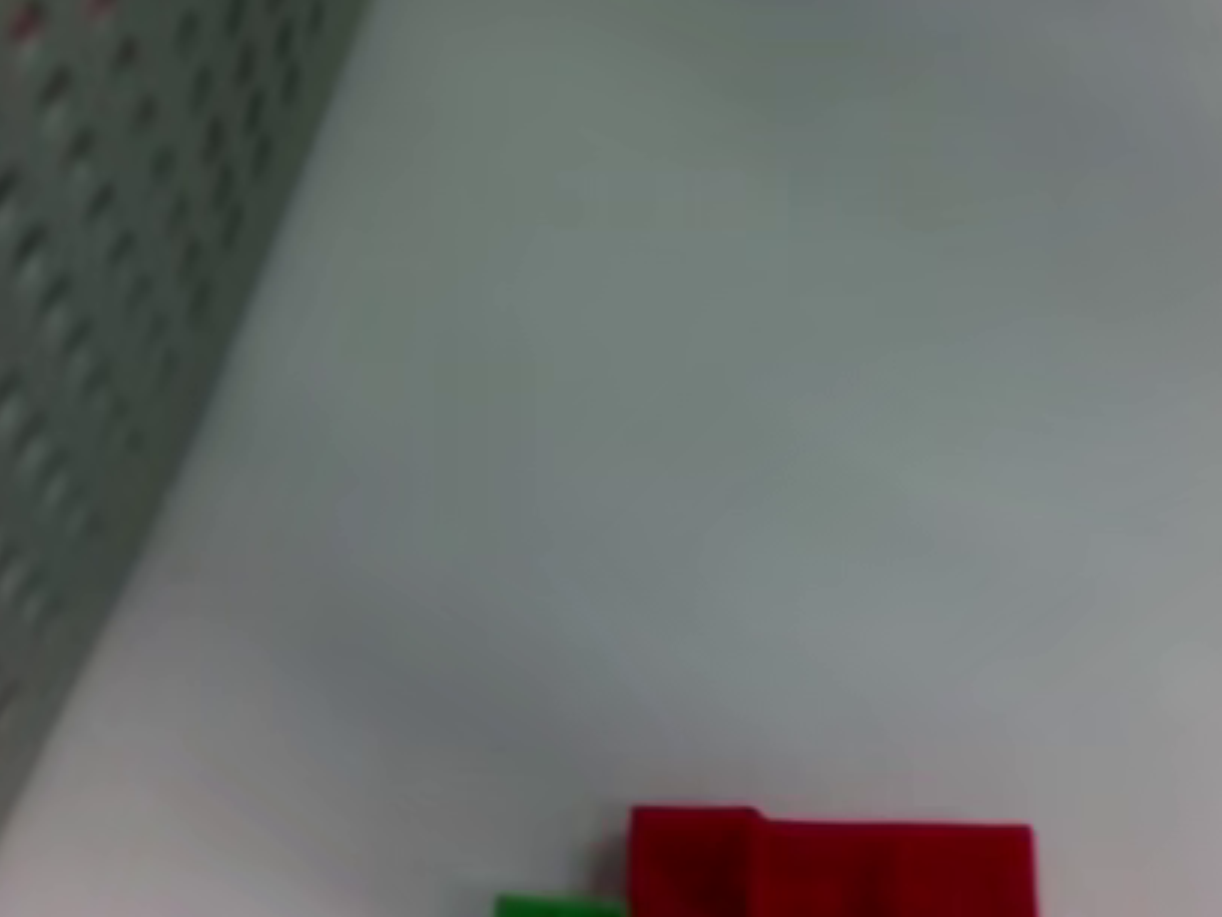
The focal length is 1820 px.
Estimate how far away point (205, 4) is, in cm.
18.5
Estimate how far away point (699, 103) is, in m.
0.27
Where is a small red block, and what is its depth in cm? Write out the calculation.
Position in the image: (690, 855)
Edges: (626, 873), (749, 878)
Apparent span = √((749 - 626)² + (878 - 873)²) = 123 px
Real span ≈ 1.5 cm
Depth = focal length · real span / apparent span = 1820 · 1.5 / 123 = 22.2 cm
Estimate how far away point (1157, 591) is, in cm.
24.5
